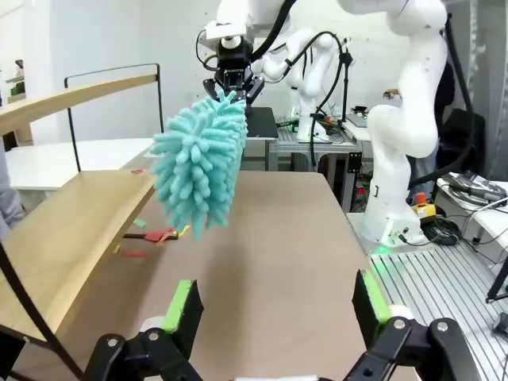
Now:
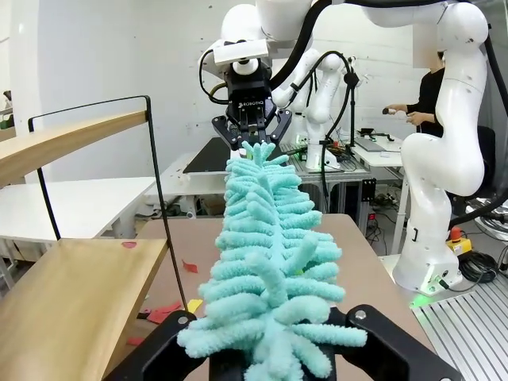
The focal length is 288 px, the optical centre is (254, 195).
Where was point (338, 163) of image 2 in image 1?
[327, 136]
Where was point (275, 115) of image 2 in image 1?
[252, 80]
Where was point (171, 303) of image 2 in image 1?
[166, 228]
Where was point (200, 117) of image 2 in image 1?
[200, 88]
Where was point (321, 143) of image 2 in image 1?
[311, 115]
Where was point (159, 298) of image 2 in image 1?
[155, 224]
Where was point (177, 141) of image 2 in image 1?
[178, 110]
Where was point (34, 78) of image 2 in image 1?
[46, 48]
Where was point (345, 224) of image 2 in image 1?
[316, 181]
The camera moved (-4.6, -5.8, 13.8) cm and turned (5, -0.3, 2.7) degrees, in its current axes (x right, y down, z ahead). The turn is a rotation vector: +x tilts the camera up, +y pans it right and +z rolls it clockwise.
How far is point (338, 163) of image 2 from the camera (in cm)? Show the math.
In image 1: (327, 136)
Lens distortion: small
Corrected for the turn = (327, 136) rotated by (-5, 0.3, -2.7) degrees = (325, 158)
Disparity in x = 325 − 338 = -13 px
Pixels from centre = 325 − 254 = 71 px
Depth = (focal length × move right − pixels from centre × move ahead) / disparity = (288 × (-4.6) − 71 × 13.8) / (-13) = (-1324.8 − 979.8) / (-13) = -2304.6 / (-13) = 177.3 cm
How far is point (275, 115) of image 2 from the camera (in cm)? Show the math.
In image 1: (252, 80)
Lens distortion: too large to triangulate
Depth by eye ≈ 45.1 cm
